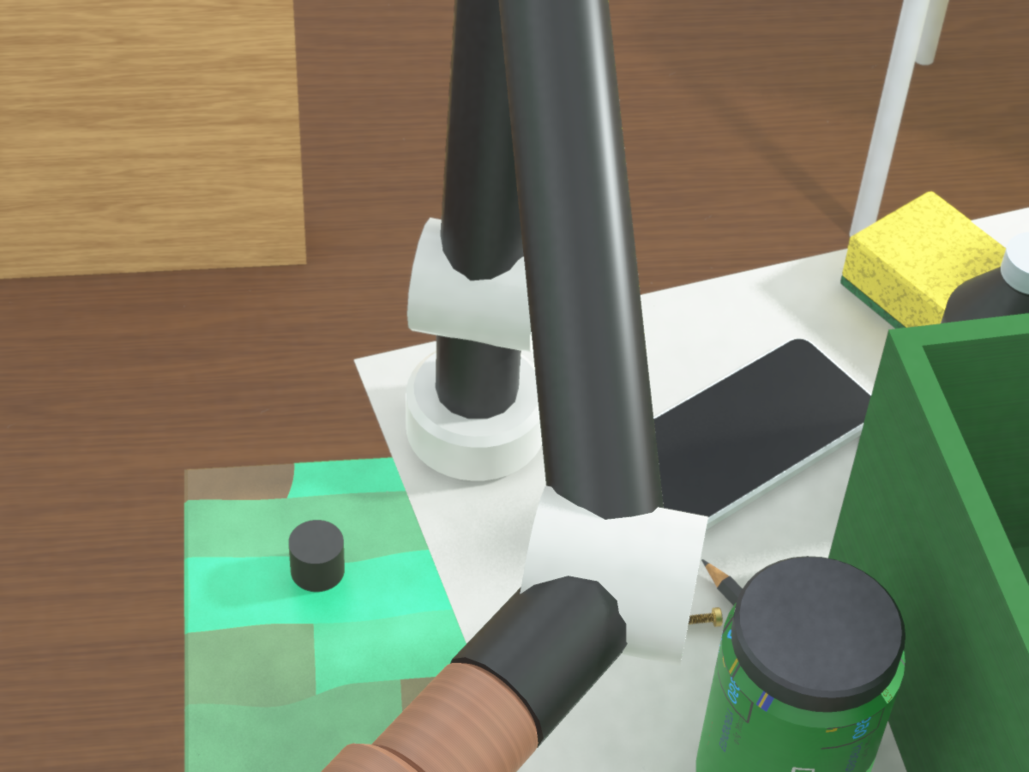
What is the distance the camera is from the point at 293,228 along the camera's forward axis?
238.0 centimetres

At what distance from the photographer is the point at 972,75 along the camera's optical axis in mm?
2729

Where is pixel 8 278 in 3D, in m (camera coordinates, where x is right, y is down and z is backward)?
(-0.610, -0.130, -2.394)

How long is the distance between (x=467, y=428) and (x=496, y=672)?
0.342m

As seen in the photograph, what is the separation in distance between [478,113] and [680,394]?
254 millimetres

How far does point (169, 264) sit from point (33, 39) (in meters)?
0.365

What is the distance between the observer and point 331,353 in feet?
7.660

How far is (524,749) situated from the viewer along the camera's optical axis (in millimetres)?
684

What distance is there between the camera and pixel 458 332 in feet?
3.176

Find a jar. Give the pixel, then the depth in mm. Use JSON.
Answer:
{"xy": [803, 672], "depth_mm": 816}

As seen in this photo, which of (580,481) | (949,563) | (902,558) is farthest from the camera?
(902,558)

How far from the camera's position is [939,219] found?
3.717 ft

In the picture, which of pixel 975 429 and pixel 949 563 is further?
pixel 975 429

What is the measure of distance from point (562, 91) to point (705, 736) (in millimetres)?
313

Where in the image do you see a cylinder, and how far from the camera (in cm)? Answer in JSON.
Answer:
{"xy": [316, 555], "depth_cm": 97.4}

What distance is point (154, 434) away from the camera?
2.242 meters

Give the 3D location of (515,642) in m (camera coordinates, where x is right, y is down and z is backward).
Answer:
(0.000, 0.089, -0.692)

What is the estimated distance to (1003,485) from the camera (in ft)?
3.206

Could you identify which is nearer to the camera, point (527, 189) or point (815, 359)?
point (527, 189)
